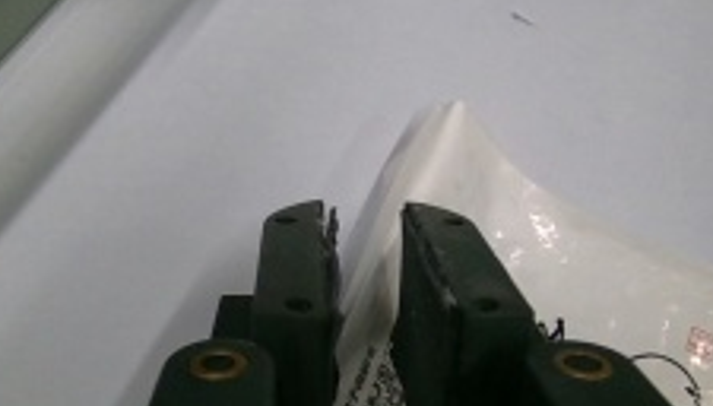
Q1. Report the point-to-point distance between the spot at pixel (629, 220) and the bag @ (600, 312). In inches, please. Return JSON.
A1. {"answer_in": 0.9}

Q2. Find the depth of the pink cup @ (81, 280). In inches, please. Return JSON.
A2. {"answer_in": null}

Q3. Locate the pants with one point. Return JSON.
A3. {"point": null}

